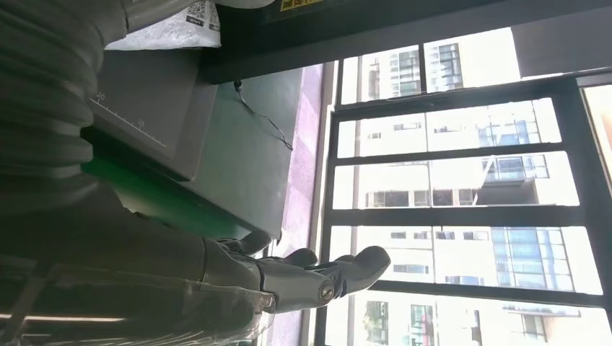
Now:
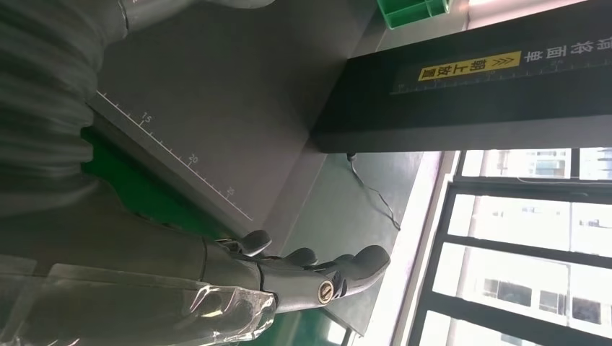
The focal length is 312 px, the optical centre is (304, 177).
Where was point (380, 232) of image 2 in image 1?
[276, 153]
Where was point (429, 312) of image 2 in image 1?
[332, 227]
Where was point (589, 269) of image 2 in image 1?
[440, 162]
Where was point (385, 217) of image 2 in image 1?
[278, 139]
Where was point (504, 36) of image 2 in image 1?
out of view
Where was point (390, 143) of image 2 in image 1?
[267, 66]
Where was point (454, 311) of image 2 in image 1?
[352, 221]
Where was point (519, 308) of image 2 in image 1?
[401, 207]
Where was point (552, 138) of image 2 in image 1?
[371, 45]
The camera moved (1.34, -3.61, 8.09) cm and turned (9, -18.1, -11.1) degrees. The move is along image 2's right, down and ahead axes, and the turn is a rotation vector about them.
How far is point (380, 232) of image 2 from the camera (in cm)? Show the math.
In image 1: (276, 153)
Lens distortion: small
Without the rotation = (276, 153) rotated by (-9, 18.1, 11.1) degrees = (376, 207)
Shift in y = 207 - 232 = -25 px
Pixels from centre = 207 - 177 = 30 px
Depth = (focal length * move down - pixels from centre * move ahead) / shift = (312 * (-3.61) - 30 * 8.09) / (-25) = (-1126.32 - 242.7) / (-25) = -1369.02 / (-25) = 54.8 cm
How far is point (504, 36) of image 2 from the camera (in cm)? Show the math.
In image 1: out of view, so can't triangulate
Estimated depth ~ 28.0 cm
